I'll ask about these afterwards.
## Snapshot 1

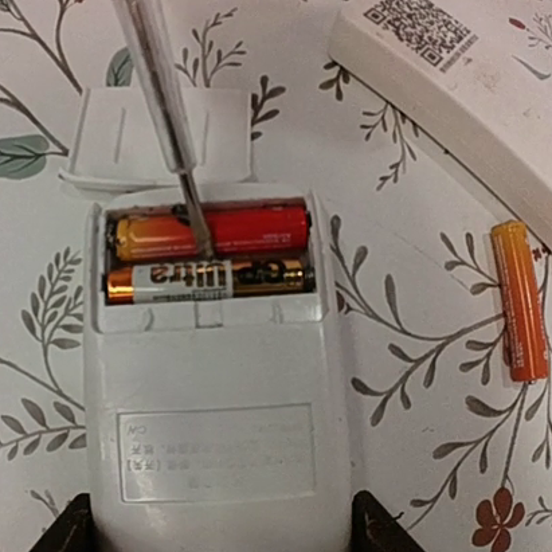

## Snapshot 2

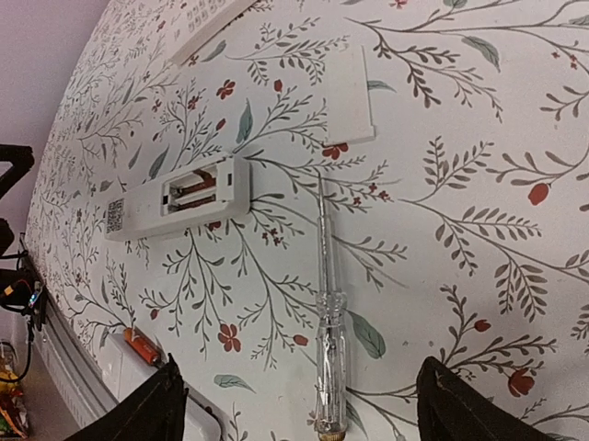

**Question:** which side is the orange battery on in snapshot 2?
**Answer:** left

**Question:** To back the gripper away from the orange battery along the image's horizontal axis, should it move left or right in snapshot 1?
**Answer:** left

